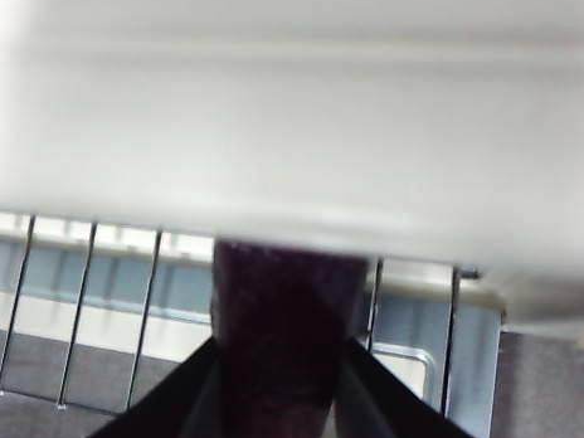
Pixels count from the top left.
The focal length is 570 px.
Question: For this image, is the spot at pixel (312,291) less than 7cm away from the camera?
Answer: no

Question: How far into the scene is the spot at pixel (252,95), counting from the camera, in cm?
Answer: 6.6cm

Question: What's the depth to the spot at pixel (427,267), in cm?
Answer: 21.2cm

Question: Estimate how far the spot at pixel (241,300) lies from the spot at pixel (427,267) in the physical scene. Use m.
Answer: 0.121m

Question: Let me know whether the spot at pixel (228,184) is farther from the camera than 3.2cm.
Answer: yes

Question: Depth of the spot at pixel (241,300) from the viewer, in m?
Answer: 0.107m

